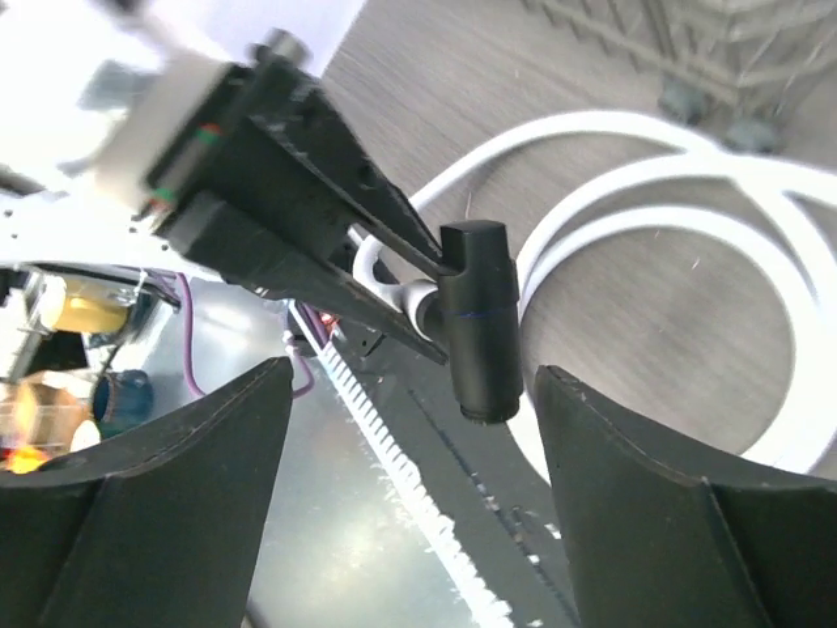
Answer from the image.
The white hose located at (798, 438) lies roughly 10.2 inches from the fingertips.
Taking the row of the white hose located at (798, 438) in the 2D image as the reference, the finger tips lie above it.
